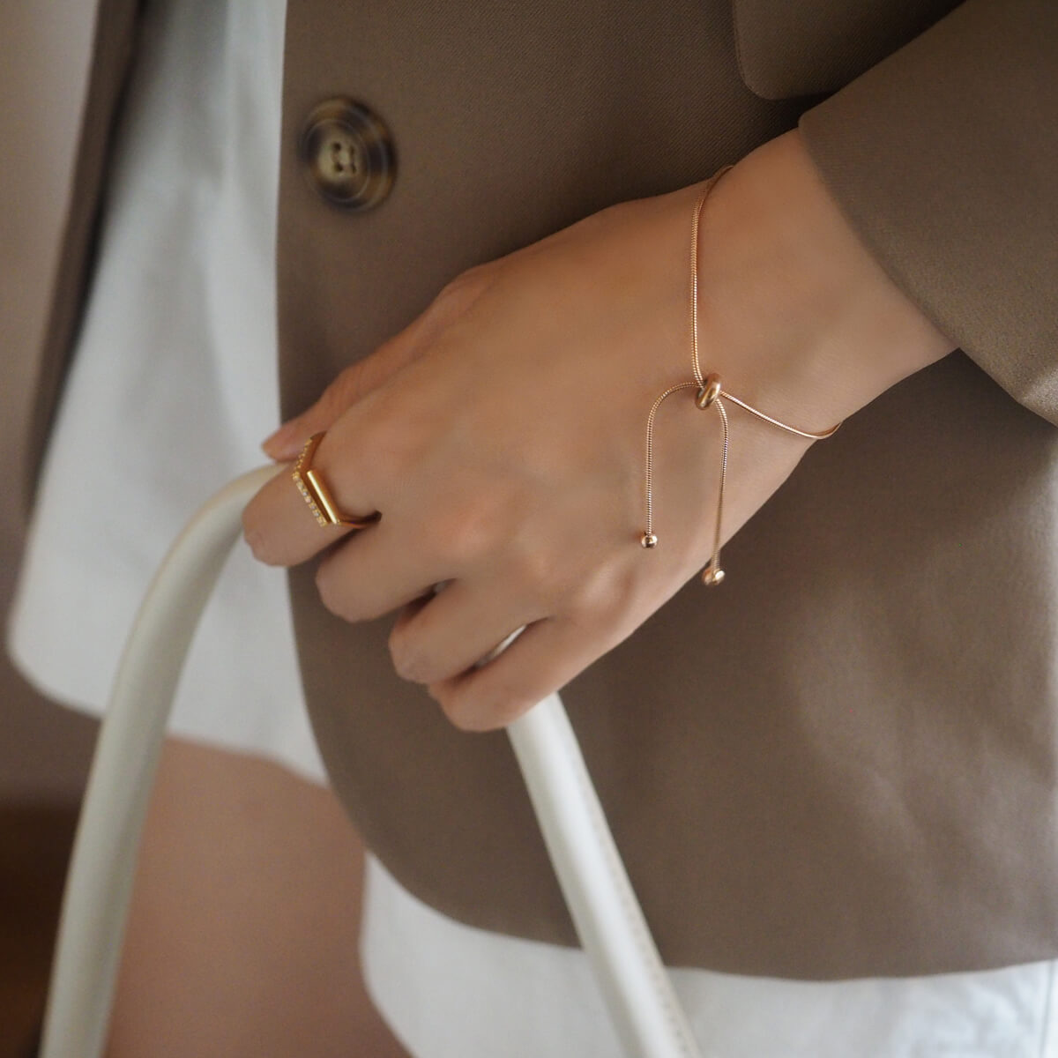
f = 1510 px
What's the biggest dimension of the gold chain bracelet at pixel [704, 400]? Roughly is fine. 79 millimeters
Please determine how far apart the gold ring at pixel [323, 492] and the gold chain bracelet at pixel [704, 400] are. Roughly is fine. 80 millimeters
Camera-to-gold ring at pixel [323, 492] range? Roughly is fine. 307 millimeters
